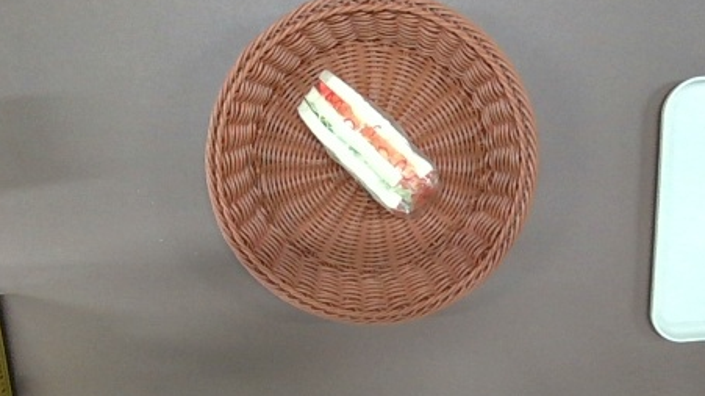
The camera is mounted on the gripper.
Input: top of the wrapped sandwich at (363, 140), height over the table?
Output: about 12.8 centimeters
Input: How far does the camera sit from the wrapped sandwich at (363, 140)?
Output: about 49.3 centimeters
